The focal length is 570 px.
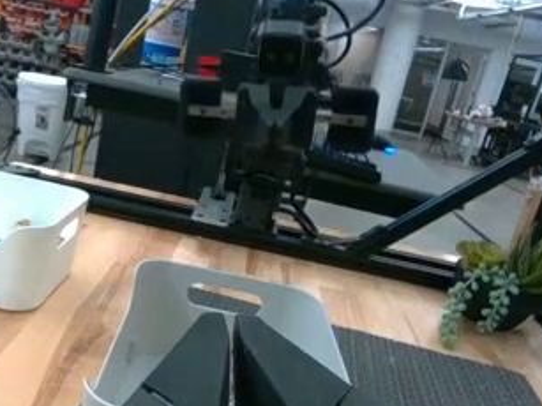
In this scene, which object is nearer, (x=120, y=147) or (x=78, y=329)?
(x=78, y=329)

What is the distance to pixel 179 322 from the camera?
0.47m

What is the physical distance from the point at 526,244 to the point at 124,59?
3.388ft

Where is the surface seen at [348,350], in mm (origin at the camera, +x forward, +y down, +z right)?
(576, 146, 74)

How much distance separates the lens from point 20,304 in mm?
480

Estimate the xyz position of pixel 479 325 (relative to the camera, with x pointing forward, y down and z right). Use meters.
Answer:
(0.716, 0.147, 0.242)

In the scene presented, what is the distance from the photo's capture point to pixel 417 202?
111.5cm

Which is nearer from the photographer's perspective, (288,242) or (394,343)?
(394,343)

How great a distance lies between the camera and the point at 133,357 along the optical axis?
0.46 m

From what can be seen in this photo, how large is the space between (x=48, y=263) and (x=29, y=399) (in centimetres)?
14.6

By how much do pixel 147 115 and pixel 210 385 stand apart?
1.09m

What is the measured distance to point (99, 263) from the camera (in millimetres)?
608

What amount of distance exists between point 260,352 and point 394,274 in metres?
0.76

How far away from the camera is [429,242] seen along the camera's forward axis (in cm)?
88.3

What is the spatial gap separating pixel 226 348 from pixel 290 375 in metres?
0.01

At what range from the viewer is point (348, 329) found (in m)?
0.62

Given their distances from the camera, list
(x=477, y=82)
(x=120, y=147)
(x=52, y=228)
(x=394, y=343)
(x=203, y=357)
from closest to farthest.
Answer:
(x=203, y=357)
(x=52, y=228)
(x=394, y=343)
(x=120, y=147)
(x=477, y=82)

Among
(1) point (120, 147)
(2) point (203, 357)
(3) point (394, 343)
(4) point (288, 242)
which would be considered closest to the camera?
(2) point (203, 357)

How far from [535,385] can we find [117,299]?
0.43m

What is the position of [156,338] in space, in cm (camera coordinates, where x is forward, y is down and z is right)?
(46.5, 11.3, -9.7)

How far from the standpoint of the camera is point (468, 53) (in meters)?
4.10

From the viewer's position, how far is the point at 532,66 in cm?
407.8

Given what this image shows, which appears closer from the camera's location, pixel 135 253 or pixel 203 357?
pixel 203 357
